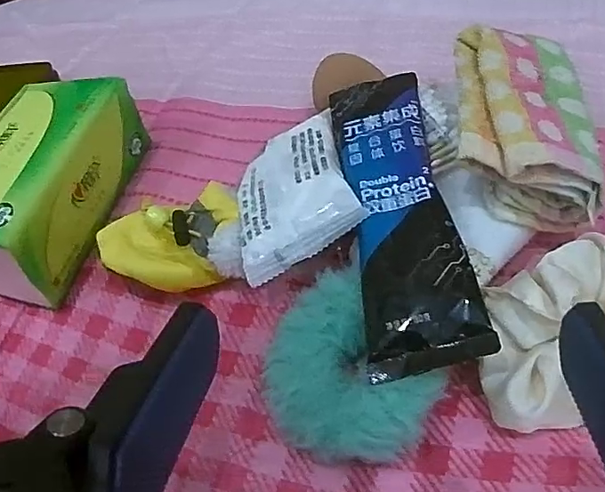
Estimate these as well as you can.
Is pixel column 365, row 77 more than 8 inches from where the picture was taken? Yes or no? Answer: yes
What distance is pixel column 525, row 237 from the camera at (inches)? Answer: 9.3
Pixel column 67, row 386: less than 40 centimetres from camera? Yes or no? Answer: yes
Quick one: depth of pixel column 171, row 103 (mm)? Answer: 390
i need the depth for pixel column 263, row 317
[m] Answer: 0.263
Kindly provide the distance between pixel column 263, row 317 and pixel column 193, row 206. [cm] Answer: 6.9
